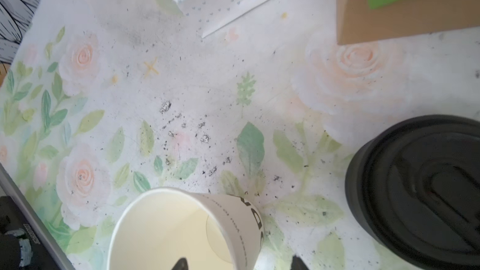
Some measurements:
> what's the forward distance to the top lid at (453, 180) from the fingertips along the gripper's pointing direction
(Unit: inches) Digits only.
1.5
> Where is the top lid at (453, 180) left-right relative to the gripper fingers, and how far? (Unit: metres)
right by 0.128
